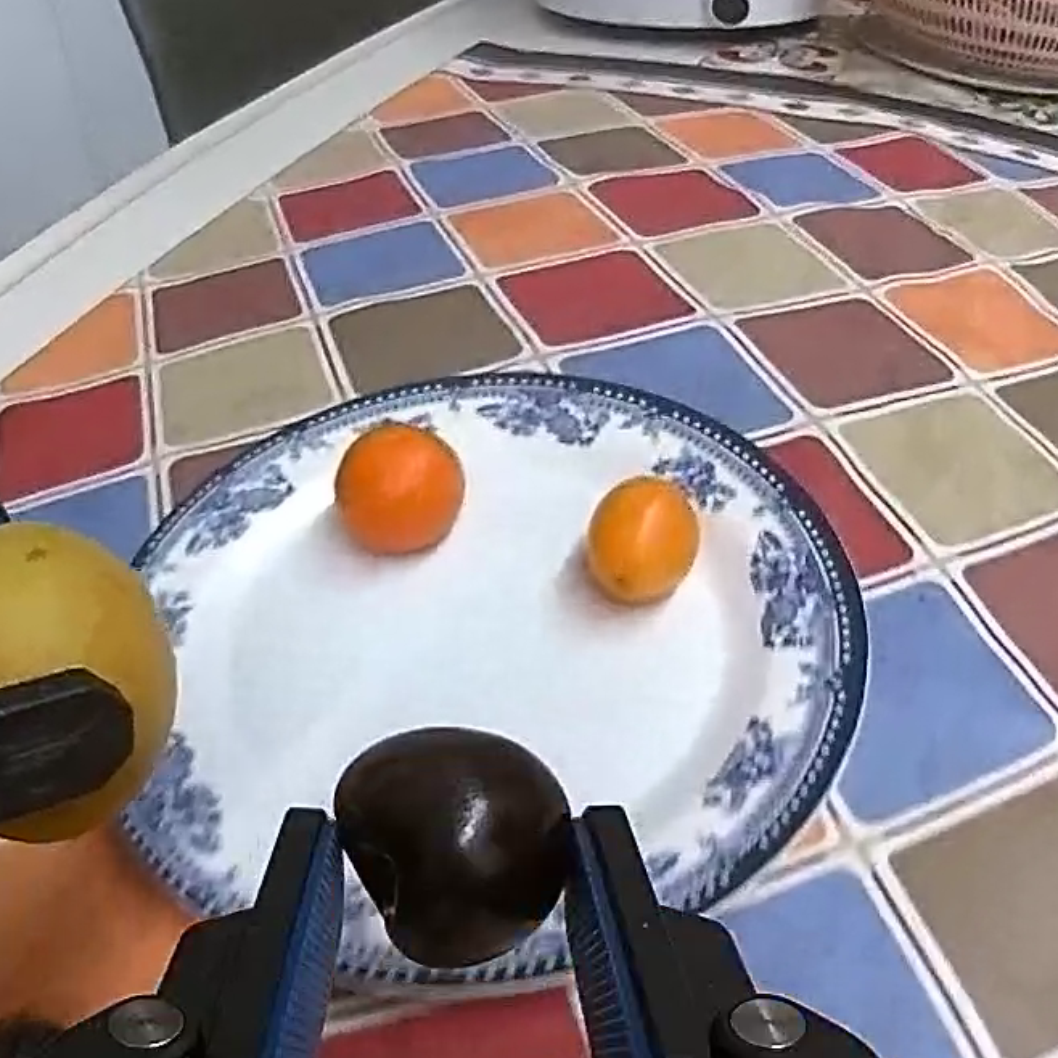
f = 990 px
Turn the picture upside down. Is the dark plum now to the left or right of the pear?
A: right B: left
B: left
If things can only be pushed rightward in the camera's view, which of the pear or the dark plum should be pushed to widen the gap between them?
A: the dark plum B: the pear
A: the dark plum
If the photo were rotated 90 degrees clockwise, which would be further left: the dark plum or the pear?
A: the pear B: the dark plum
B: the dark plum
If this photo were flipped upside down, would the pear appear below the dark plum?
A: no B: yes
B: yes
